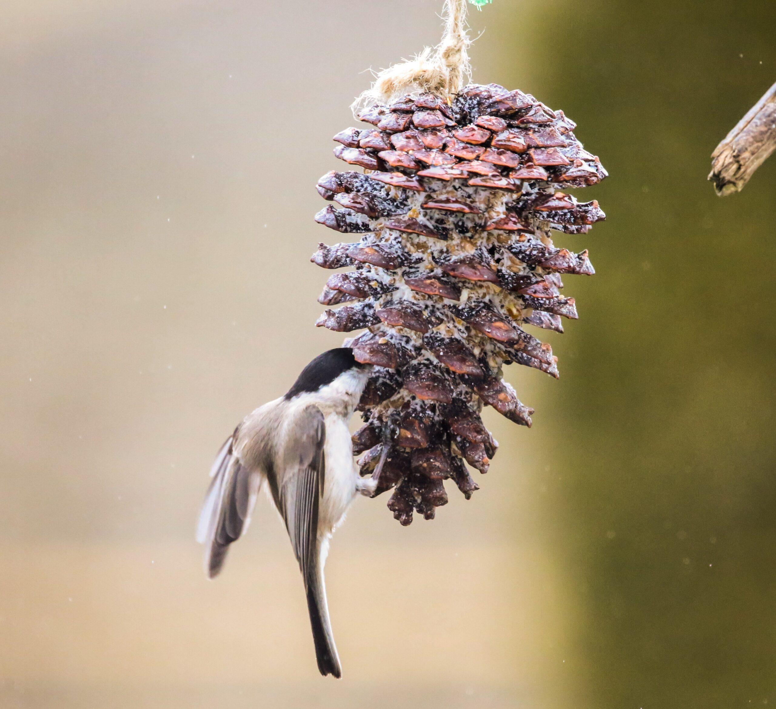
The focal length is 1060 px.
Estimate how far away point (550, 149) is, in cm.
33.0
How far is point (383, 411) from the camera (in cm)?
35.4
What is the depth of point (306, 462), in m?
0.415
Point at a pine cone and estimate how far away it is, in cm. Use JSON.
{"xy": [451, 273], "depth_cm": 32.5}
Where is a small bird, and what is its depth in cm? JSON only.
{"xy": [292, 478], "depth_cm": 42.1}
